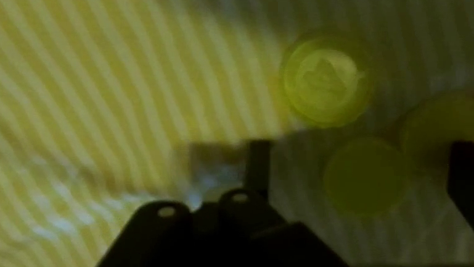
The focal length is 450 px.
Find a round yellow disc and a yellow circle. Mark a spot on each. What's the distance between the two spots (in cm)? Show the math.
Round yellow disc: at (449, 118), depth ≈ 15.3 cm
Yellow circle: at (367, 177), depth ≈ 16.3 cm
Gap across the image ≈ 3.4 cm
Depth gap = 16.3 - 15.3 = 1.0 cm
Total distance = √(gap across the image² + depth gap²) = √(3.4² + 1.0²) = 3.5 cm
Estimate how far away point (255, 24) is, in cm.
14.4
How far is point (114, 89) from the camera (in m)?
0.153
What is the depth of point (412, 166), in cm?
16.2
